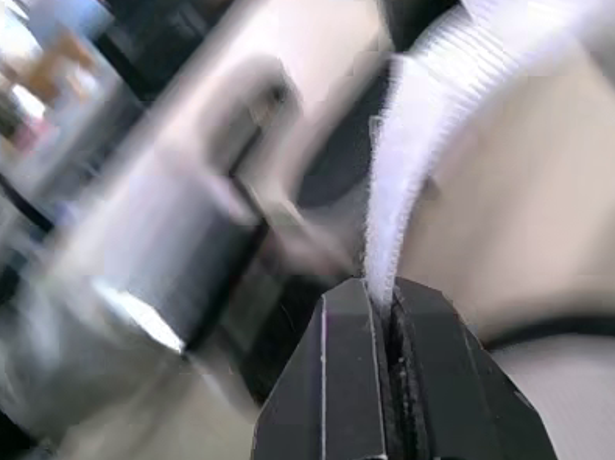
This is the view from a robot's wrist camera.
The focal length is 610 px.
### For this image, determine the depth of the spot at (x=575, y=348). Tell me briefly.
The range from the camera to the spot at (x=575, y=348) is 0.178m.

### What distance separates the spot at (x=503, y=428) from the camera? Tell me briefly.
The camera is separated from the spot at (x=503, y=428) by 0.062m.

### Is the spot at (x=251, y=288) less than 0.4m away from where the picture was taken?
Yep.

